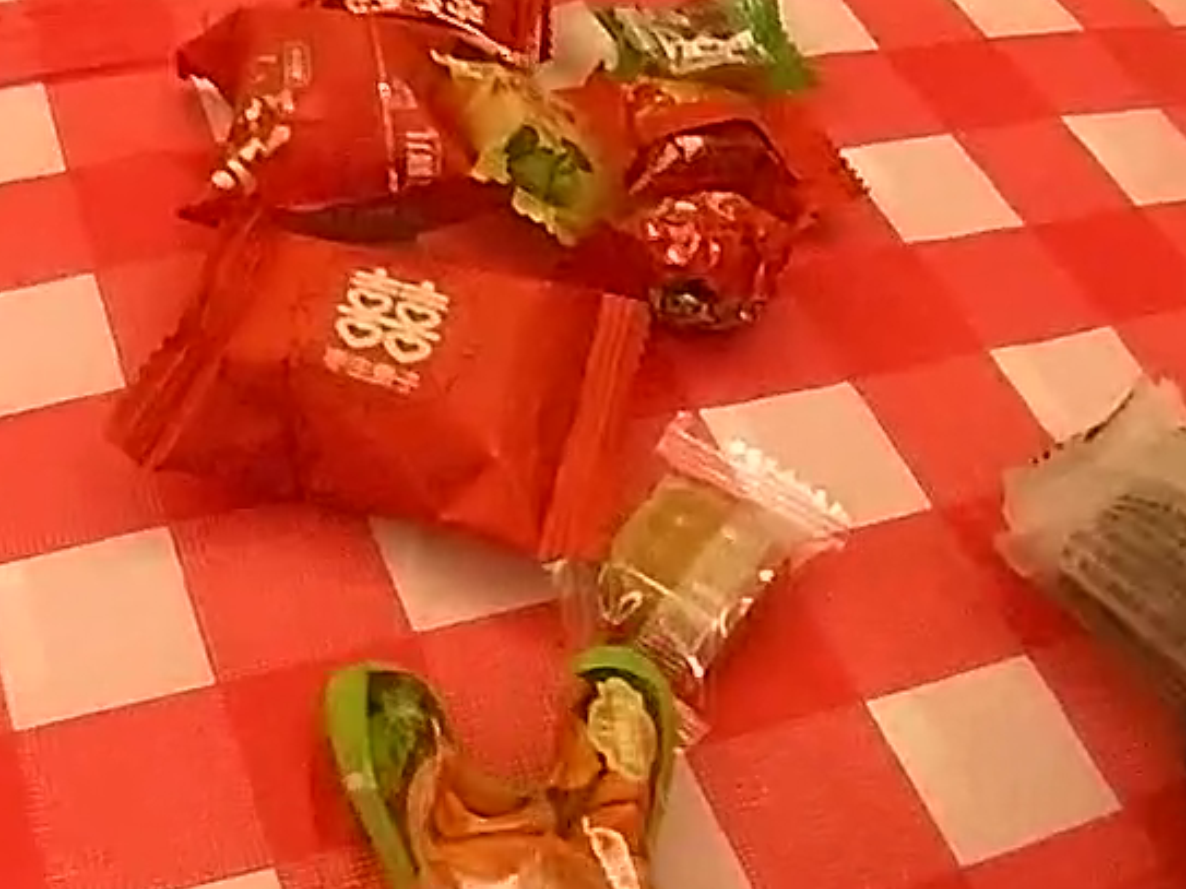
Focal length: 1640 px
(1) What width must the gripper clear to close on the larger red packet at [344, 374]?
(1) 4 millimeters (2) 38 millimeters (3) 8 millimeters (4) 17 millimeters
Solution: (2)
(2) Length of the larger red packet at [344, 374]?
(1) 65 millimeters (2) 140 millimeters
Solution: (1)
